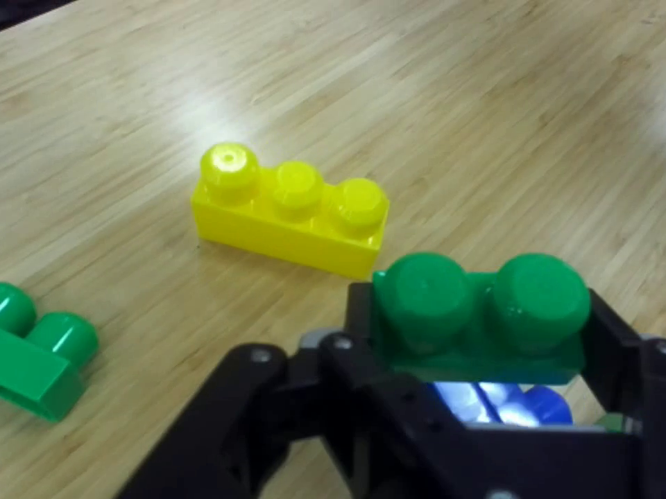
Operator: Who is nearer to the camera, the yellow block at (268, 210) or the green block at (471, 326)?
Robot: the green block
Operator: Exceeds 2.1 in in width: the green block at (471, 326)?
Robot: no
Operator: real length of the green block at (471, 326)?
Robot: 2.3 in
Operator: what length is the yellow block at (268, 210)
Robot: 3.6 in
